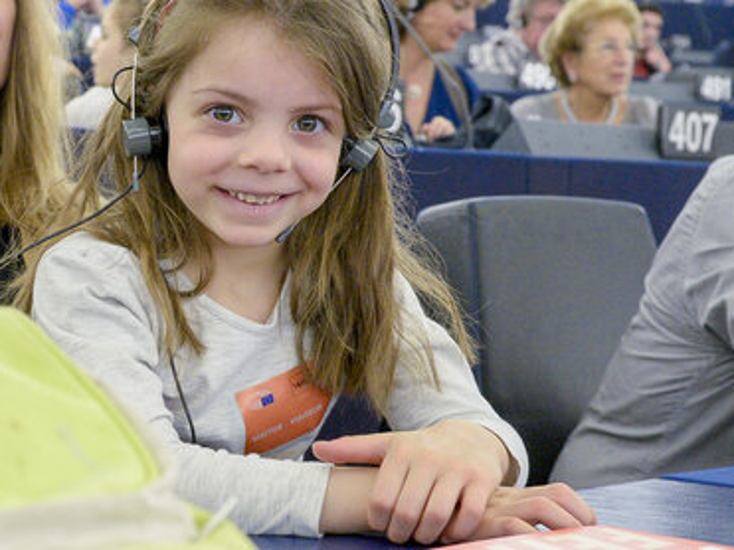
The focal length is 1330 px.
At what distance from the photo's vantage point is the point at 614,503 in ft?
3.64

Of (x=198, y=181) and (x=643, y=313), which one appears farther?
(x=643, y=313)

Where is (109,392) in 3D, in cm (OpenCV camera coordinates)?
(-10, 5, 53)

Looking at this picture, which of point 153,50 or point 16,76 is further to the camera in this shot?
point 16,76

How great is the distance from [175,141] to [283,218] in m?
0.13

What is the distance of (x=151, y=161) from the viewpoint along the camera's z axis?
139 cm

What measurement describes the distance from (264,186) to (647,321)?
0.79 metres

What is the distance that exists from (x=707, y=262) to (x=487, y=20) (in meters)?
11.7

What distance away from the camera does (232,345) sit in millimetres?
1336

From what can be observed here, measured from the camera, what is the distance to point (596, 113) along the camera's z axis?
206 inches

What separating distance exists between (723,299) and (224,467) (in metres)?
0.85

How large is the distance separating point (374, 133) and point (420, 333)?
0.73ft

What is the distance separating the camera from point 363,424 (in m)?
1.93

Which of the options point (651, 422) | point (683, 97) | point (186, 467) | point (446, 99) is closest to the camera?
point (186, 467)

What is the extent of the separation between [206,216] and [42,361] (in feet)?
2.61

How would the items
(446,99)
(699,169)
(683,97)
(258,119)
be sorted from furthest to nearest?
(683,97), (446,99), (699,169), (258,119)

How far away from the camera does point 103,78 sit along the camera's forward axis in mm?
4003

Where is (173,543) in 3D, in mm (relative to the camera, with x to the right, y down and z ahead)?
(-63, 86, 429)

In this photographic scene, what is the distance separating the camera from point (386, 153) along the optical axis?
148 centimetres

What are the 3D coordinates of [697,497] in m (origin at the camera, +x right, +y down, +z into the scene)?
(0.28, 0.19, 1.16)

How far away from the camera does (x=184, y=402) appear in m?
1.31

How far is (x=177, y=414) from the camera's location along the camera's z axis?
130 cm
